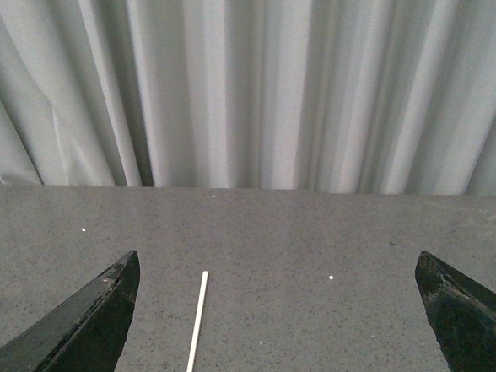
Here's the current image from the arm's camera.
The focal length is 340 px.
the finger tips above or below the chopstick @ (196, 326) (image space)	Above.
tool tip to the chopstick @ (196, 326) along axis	19.0 centimeters.
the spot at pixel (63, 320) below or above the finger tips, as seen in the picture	Below.
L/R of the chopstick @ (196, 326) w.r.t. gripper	Left.
